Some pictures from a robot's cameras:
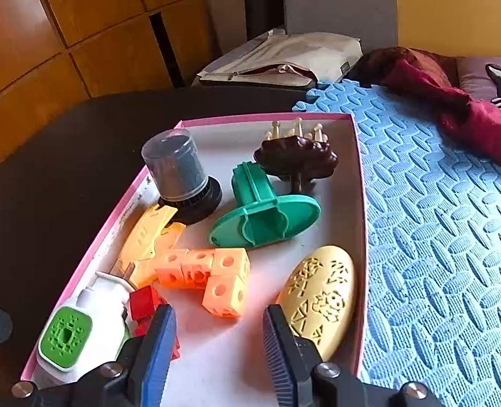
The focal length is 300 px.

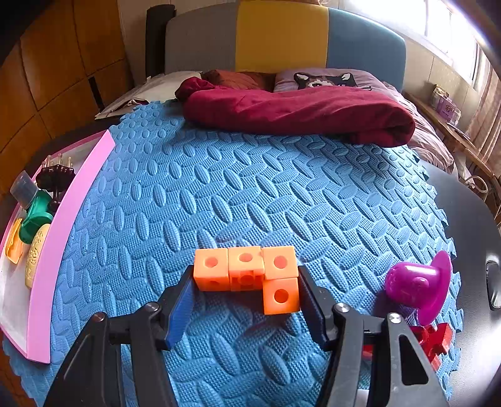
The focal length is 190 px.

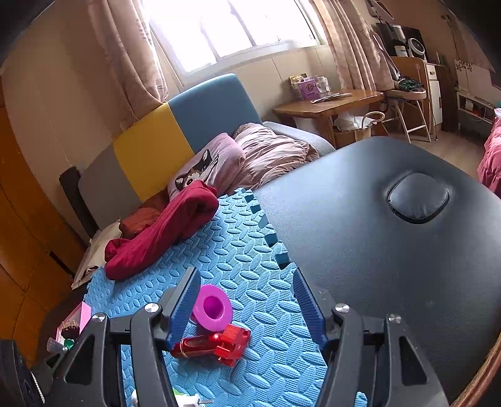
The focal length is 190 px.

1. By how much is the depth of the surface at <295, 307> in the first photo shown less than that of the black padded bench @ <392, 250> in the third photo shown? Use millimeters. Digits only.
59
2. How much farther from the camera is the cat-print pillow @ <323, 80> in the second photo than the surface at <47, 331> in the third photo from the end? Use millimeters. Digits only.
328
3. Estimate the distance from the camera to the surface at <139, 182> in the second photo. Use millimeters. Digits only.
179
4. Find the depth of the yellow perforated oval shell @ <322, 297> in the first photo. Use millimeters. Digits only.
148
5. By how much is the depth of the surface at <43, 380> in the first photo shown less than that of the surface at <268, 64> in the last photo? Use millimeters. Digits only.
852
